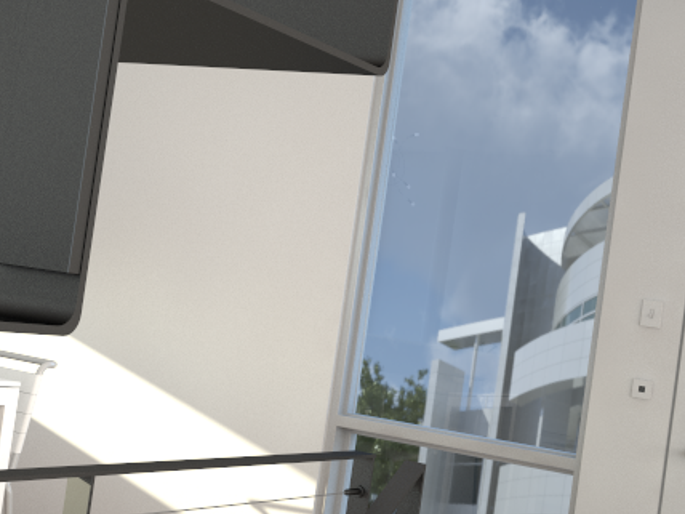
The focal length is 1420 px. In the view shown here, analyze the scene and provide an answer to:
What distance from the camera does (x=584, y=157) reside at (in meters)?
3.97

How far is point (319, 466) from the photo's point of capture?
422 centimetres

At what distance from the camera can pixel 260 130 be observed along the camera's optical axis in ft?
14.5

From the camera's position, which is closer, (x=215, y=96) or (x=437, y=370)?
(x=437, y=370)

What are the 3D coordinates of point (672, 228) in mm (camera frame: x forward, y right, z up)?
(3756, 880, 77)

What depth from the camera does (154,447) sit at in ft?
14.8

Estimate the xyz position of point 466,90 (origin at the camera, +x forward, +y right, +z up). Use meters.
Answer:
(4.17, 0.37, 0.49)

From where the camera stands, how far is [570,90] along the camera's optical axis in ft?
13.2

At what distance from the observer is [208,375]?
4434mm

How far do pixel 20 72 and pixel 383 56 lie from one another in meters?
0.27

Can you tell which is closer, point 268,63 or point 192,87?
point 268,63

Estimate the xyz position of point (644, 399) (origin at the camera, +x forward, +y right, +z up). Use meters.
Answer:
(3.75, 0.80, -0.38)

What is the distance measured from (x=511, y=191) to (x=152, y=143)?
1.25m

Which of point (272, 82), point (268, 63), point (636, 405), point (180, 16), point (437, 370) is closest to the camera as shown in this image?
point (180, 16)

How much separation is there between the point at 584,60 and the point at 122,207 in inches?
63.2

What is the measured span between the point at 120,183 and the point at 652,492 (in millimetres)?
2009

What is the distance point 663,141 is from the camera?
12.4ft

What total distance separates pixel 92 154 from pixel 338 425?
3.63m

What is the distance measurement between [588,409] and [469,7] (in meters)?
1.24

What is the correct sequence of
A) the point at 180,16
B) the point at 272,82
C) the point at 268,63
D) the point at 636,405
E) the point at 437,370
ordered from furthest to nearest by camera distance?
the point at 272,82 > the point at 437,370 > the point at 636,405 > the point at 268,63 > the point at 180,16

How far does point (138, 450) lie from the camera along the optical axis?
4541 millimetres

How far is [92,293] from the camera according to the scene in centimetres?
469

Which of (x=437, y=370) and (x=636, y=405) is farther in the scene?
(x=437, y=370)
